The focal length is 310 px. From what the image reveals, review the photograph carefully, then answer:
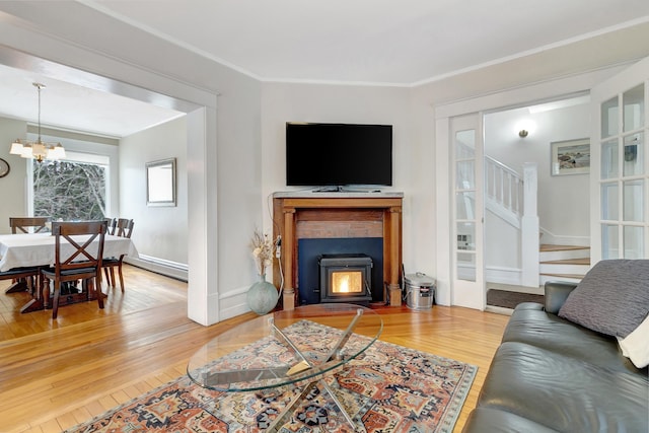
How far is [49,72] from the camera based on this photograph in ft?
6.93

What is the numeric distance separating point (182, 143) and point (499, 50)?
4357 mm

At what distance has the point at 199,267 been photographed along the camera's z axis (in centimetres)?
296

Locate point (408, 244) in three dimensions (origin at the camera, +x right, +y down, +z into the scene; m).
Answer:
(0.98, 0.33, 3.59)

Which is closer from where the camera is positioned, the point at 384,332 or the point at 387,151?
the point at 384,332

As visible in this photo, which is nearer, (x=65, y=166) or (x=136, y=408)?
(x=136, y=408)

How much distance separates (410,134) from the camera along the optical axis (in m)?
3.60

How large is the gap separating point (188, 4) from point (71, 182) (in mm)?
5124

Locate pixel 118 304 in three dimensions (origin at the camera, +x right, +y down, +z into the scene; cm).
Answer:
(-236, 101, 352)

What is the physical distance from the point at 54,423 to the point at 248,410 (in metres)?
0.98

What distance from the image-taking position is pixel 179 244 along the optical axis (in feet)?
16.0

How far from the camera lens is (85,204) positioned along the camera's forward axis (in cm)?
586

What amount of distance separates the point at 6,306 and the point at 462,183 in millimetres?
5233

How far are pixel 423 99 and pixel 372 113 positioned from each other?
0.59 metres

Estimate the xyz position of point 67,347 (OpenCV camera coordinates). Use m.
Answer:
(-2.02, 1.03, 2.42)

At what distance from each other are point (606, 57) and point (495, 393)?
9.65 feet

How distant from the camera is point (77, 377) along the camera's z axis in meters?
1.99

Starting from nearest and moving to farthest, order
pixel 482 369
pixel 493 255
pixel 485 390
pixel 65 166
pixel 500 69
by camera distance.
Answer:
1. pixel 485 390
2. pixel 482 369
3. pixel 500 69
4. pixel 493 255
5. pixel 65 166

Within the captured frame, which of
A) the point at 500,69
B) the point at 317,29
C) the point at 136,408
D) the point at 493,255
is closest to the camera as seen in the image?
the point at 136,408

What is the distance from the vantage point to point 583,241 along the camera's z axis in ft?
15.1

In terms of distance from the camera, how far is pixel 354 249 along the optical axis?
355 centimetres

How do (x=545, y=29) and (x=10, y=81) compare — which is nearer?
(x=545, y=29)

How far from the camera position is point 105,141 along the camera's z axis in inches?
235
